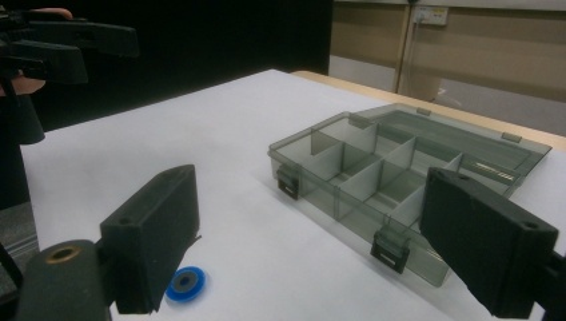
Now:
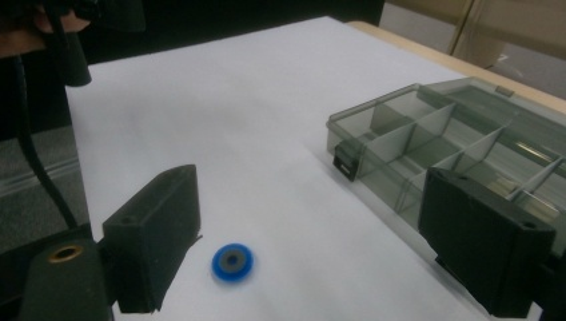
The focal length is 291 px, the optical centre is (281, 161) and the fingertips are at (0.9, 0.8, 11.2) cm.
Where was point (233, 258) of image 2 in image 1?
[185, 279]
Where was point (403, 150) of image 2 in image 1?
[340, 168]
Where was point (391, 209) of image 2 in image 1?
[332, 218]
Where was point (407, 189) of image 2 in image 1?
[338, 196]
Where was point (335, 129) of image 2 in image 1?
[276, 156]
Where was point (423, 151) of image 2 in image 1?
[358, 167]
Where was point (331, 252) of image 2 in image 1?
[279, 261]
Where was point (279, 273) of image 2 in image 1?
[231, 286]
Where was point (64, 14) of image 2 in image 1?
[14, 75]
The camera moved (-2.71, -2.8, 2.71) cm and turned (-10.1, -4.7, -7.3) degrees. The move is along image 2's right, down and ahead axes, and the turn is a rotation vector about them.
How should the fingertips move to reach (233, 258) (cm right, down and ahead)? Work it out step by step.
Same point in image 1: (185, 279)
Lens distortion: small
With the camera's turn undone = (185, 279) rotated by (10.1, 4.7, 7.3) degrees = (205, 210)
Disparity in y = 210 - 258 = -48 px
Pixels from centre = 210 - 161 = 49 px
Depth = (focal length * move down - pixels from centre * move ahead) / disparity = (291 * (-2.8) - 49 * 2.71) / (-48) = (-814.8 - 132.79) / (-48) = -947.59 / (-48) = 19.7 cm
Right of the camera = (x - centre x) * depth / focal length = (233 - 281) * 19.7 / 291 = -3.2 cm
Down from the camera = (y - centre y) * depth / focal length = (258 - 161) * 19.7 / 291 = 6.6 cm
Offset = (right, down, depth) - fingertips = (-3.2, 6.6, 19.7) - (0.9, 0.8, 11.2) = (-4.1, 5.8, 8.5) cm
Would closing now pinch that exact spot? no
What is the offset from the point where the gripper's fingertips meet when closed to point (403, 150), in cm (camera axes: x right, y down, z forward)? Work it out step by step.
Same point in image 1: (340, 168)
Lens distortion: small
With the camera's turn undone = (340, 168) rotated by (10.1, 4.7, 7.3) degrees = (368, 125)
Disparity in x = 368 - 403 = -35 px
Pixels from centre = 368 - 281 = 87 px
Depth = (focal length * move right - pixels from centre * move ahead) / disparity = (291 * (-2.71) - 87 * 2.71) / (-35) = (-788.61 - 235.77) / (-35) = -1024.38 / (-35) = 29.3 cm
Right of the camera = (x - centre x) * depth / focal length = (403 - 281) * 29.3 / 291 = 12.3 cm
Down from the camera = (y - centre y) * depth / focal length = (150 - 161) * 29.3 / 291 = -1.1 cm
Offset = (right, down, depth) - fingertips = (12.3, -1.1, 29.3) - (0.9, 0.8, 11.2) = (11.4, -1.9, 18.1) cm
Would closing now pinch that exact spot? no
